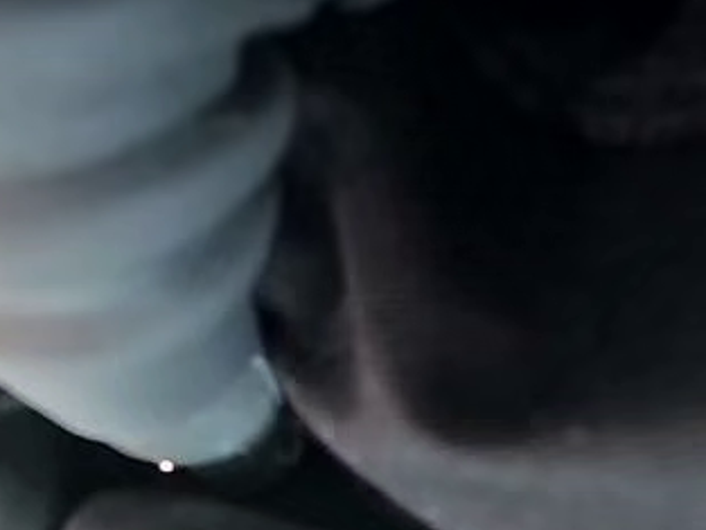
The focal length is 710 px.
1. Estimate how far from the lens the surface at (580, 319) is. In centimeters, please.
The surface at (580, 319) has a depth from the camera of 6.0 cm.
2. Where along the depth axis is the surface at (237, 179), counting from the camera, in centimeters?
The surface at (237, 179) lies at roughly 6.1 cm from the camera.
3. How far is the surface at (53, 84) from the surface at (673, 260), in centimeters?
A string stretched from the surface at (53, 84) to the surface at (673, 260) would measure 4.7 cm.
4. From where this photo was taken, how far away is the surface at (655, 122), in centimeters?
From the viewpoint of this photo, the surface at (655, 122) is 6.7 cm away.
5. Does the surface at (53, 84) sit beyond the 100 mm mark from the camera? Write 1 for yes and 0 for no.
0
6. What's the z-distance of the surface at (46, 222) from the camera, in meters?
Measured from the camera, the surface at (46, 222) is 0.056 m away.
